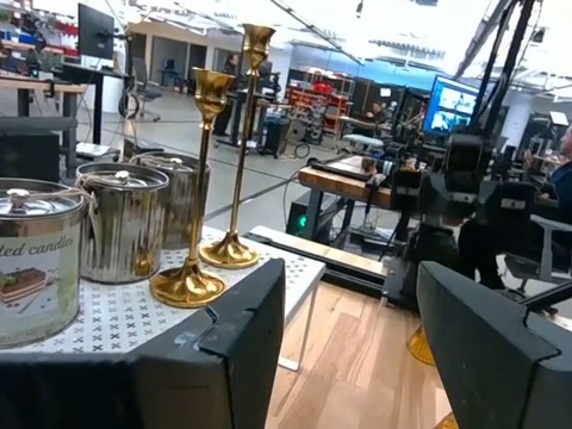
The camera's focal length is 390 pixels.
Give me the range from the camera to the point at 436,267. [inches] Somewhere near 4 inches.
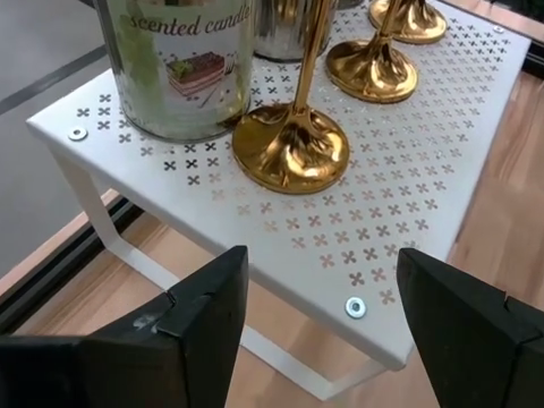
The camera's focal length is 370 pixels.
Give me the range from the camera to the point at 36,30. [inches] Somewhere near 75 inches.
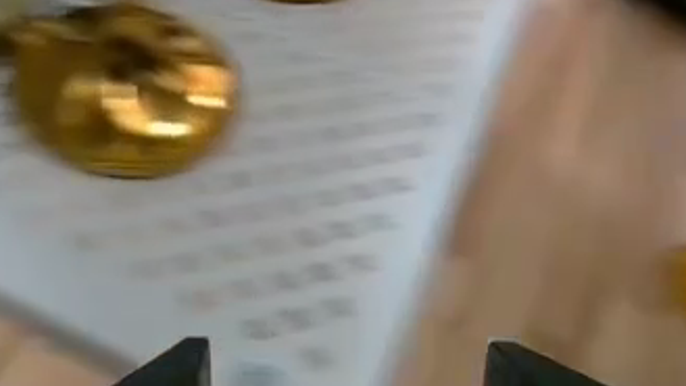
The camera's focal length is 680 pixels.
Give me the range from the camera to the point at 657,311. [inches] Somewhere near 17 inches.
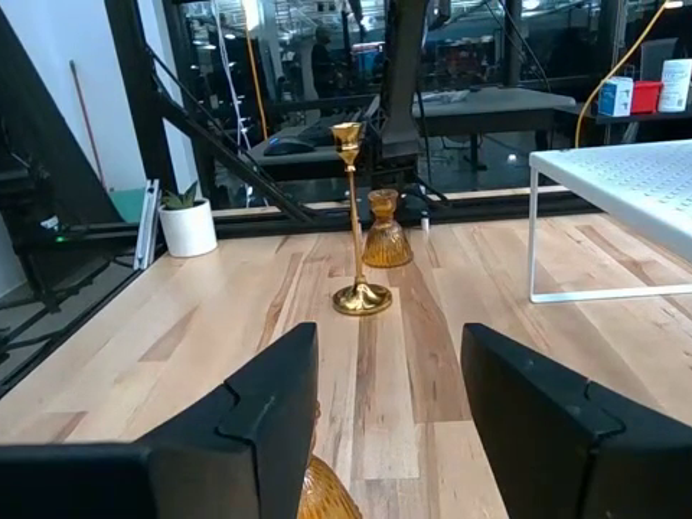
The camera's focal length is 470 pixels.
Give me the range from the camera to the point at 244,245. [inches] Somewhere near 29 inches.
